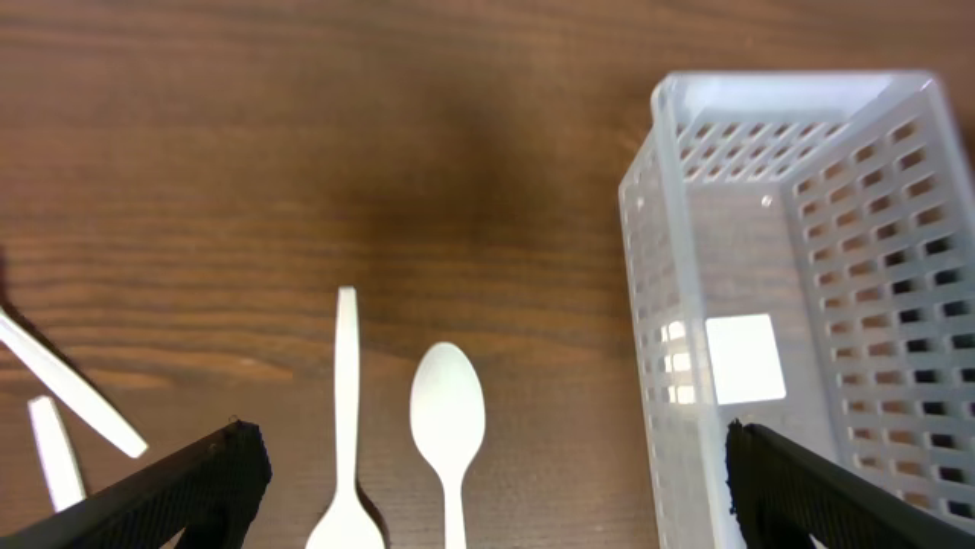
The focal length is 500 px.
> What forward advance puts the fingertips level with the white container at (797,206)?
0.210 m
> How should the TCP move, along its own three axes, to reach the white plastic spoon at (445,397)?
left by 0.023 m, down by 0.095 m, forward by 0.129 m
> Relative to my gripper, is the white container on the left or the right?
right
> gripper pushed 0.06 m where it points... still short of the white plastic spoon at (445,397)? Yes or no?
yes
